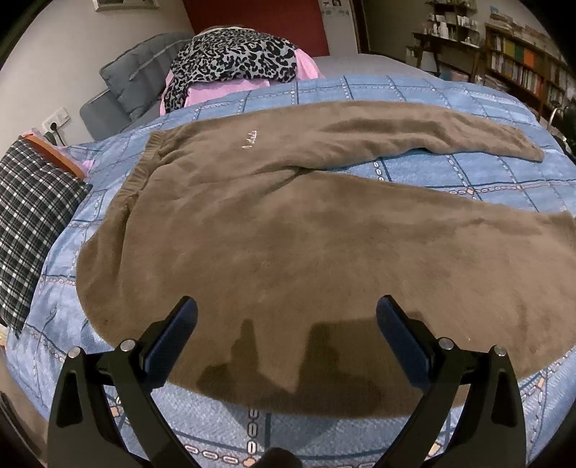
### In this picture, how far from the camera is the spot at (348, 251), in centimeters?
20.0 cm.

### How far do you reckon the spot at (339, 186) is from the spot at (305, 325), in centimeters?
16.3 cm.

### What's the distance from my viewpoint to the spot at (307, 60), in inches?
30.0 in.

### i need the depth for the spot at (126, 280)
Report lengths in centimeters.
20.3 cm.

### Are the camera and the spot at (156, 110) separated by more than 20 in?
Yes.

